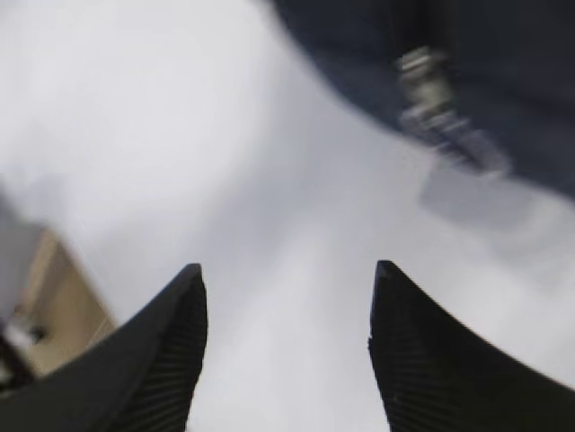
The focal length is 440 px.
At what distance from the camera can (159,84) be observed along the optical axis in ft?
1.060

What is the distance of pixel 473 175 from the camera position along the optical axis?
0.186 metres

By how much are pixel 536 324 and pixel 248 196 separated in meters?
0.153

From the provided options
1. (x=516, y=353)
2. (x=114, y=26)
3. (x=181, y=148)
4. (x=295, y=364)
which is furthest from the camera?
(x=114, y=26)

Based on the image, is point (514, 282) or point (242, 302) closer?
point (514, 282)

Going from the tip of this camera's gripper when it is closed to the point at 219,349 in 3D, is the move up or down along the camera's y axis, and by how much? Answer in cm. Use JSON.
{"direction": "down", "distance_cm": 5.5}

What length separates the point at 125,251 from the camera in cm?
29.8

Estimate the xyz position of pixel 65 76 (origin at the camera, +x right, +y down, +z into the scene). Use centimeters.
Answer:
(-20.5, -11.2, 40.5)

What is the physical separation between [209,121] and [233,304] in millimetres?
118

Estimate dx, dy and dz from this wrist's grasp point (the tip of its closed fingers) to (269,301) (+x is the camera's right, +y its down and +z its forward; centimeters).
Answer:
(-0.9, 2.7, 10.5)

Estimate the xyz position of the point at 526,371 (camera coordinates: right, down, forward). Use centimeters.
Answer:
(3.8, 2.7, 7.1)

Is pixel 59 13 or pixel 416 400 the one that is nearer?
pixel 416 400

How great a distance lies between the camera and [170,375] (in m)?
0.088

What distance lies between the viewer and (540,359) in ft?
0.516

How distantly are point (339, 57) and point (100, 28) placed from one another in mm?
340

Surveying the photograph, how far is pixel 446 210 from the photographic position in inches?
7.43

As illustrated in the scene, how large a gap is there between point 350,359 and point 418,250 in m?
0.056

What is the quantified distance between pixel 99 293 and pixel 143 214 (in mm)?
63

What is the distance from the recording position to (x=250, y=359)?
0.736 ft

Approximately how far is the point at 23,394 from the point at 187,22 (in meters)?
0.305

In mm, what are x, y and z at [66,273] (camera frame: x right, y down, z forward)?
(-166, 55, 331)

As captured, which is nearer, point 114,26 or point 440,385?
point 440,385

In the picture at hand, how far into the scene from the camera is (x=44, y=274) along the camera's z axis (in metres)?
0.348

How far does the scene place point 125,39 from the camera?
36.3 centimetres

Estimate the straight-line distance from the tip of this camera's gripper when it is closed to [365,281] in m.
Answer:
0.088

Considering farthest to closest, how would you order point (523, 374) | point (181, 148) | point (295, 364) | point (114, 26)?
point (114, 26)
point (181, 148)
point (295, 364)
point (523, 374)

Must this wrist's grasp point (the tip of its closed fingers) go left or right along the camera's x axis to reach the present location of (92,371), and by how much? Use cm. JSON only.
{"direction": "left", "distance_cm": 3.0}
